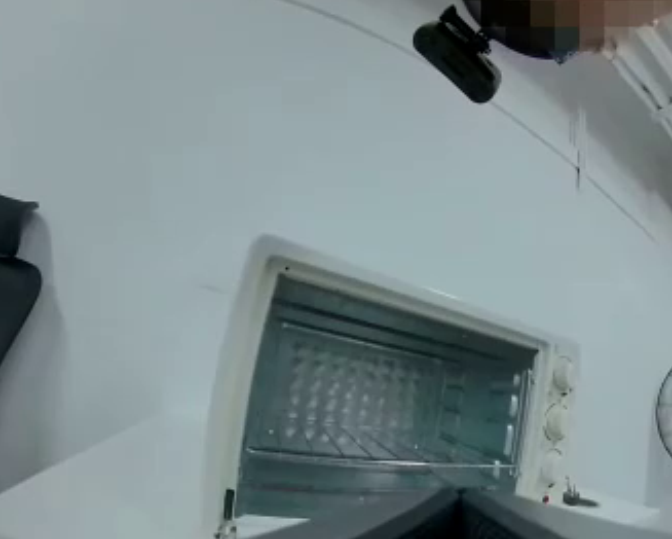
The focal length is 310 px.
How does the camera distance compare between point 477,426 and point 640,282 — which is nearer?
point 477,426

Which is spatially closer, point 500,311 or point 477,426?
point 477,426

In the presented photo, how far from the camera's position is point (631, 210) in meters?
1.350

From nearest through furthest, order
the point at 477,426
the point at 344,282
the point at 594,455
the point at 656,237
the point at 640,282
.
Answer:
1. the point at 344,282
2. the point at 477,426
3. the point at 594,455
4. the point at 640,282
5. the point at 656,237

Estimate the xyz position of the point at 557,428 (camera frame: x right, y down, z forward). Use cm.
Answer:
(26.1, 19.0, 27.4)

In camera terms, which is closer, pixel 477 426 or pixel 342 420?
pixel 477 426

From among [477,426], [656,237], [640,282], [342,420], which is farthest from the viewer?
[656,237]

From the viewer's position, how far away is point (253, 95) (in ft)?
3.249

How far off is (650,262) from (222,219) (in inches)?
86.22

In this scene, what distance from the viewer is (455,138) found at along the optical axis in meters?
1.116

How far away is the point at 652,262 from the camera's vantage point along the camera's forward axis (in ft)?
4.197

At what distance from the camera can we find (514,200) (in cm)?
110.2

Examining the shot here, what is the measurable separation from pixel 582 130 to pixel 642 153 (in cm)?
90.7

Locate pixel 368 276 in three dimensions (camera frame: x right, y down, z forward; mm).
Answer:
(29, 6, 287)

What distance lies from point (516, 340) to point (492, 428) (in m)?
0.147

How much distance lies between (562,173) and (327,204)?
1143mm

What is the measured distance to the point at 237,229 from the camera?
868 millimetres

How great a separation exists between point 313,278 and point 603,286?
1494 mm

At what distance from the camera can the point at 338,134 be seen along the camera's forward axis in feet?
3.313

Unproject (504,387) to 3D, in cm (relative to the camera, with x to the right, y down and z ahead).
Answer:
(22.3, 15.8, 35.4)

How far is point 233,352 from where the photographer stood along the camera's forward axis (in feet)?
0.848

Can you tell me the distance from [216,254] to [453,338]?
2.211 feet

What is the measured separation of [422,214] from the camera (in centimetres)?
99.0
